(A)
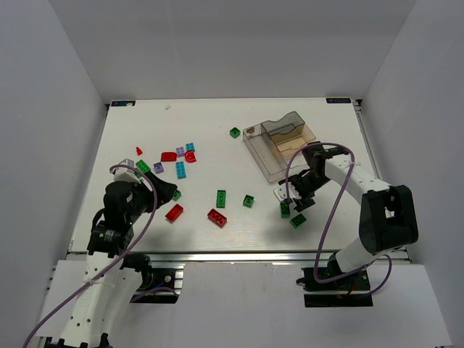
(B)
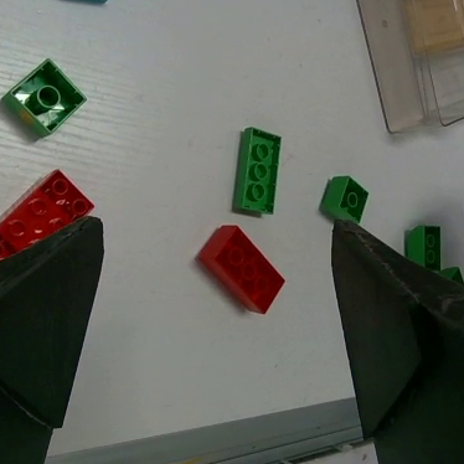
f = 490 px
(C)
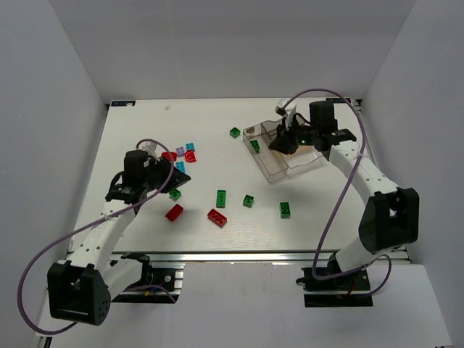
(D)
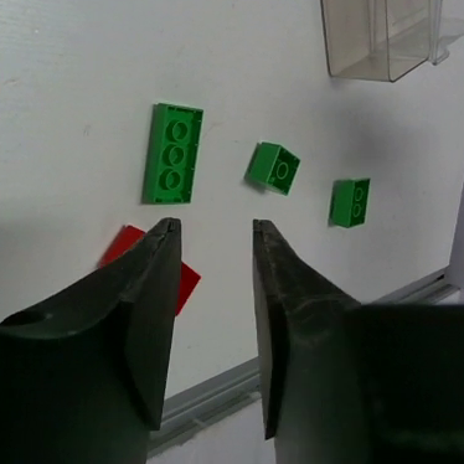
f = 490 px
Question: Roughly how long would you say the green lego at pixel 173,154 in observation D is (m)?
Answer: ~0.064 m.

